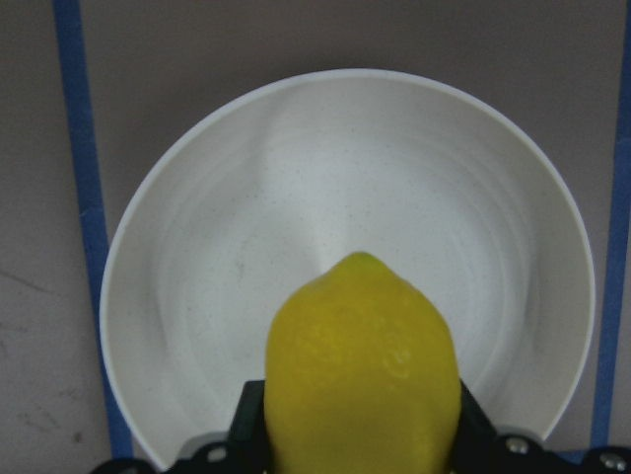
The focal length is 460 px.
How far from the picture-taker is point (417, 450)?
11.5cm

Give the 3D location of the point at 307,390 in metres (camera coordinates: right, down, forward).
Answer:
(-0.003, 0.040, 0.119)

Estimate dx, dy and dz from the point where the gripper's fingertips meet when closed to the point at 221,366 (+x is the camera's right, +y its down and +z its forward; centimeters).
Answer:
(-5.4, -0.1, 4.2)

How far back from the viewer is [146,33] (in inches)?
7.02

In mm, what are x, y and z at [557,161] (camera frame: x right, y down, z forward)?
(106, -33, 203)

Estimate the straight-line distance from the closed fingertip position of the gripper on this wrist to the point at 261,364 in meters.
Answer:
0.057

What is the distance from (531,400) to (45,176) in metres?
0.228

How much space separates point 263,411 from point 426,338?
54 millimetres

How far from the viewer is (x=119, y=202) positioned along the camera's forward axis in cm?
19.0

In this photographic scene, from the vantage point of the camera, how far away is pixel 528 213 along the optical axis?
0.623 ft

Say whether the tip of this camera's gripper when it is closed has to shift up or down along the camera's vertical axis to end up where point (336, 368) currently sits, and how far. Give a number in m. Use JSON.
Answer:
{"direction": "up", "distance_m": 0.024}

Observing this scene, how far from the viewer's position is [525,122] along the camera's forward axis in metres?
0.198

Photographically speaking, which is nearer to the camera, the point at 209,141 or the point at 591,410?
the point at 209,141

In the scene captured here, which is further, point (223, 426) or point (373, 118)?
point (223, 426)

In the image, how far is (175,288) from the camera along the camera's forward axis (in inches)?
7.51

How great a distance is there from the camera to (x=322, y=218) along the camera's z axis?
0.194 meters

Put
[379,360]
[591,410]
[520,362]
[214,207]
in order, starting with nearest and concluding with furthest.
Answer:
[379,360]
[214,207]
[520,362]
[591,410]

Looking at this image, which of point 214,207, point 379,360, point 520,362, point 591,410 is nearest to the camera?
point 379,360

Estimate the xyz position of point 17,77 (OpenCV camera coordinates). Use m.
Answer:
(-0.117, -0.062, 0.177)

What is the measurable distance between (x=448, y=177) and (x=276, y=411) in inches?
4.65

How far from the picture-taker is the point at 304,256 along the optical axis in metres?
0.196

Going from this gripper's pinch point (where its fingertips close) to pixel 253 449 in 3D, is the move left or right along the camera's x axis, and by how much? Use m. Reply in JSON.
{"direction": "left", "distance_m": 0.029}

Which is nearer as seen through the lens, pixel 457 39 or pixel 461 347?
pixel 457 39

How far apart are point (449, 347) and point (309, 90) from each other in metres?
0.100

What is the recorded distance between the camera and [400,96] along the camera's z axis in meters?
0.172

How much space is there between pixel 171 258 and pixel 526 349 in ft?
0.527

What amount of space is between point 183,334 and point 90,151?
0.277ft
